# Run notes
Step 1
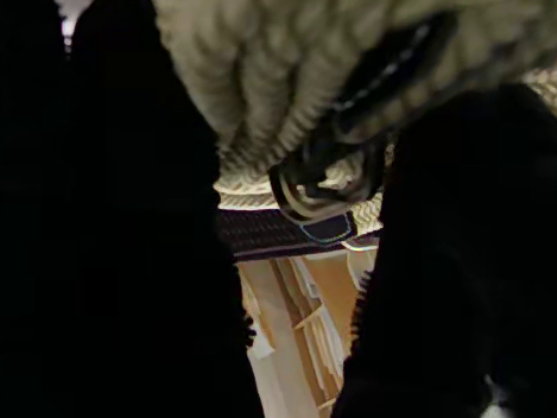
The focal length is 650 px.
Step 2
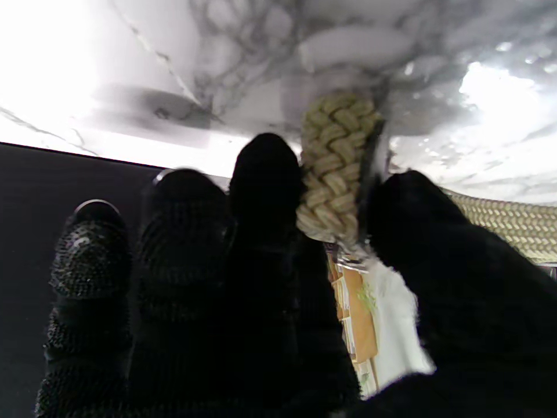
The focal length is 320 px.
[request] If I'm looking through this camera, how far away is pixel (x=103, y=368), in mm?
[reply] 84 mm
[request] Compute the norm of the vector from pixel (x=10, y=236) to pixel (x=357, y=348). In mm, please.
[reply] 1095 mm
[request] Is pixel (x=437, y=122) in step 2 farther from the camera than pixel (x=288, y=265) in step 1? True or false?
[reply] false
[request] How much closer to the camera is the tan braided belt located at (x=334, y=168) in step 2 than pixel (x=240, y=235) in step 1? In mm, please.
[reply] 311 mm
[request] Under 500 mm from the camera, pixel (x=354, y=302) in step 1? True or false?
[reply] false
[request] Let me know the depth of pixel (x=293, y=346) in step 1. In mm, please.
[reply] 961 mm
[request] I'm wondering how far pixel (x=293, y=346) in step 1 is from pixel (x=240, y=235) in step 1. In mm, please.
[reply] 602 mm
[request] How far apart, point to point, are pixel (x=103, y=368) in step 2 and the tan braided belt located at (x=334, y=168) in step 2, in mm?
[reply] 84 mm
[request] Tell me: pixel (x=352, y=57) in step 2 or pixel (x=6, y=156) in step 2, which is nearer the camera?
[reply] pixel (x=352, y=57) in step 2
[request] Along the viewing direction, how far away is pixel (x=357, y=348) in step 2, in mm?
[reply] 1057 mm
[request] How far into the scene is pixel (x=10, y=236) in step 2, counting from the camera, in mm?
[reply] 121 mm
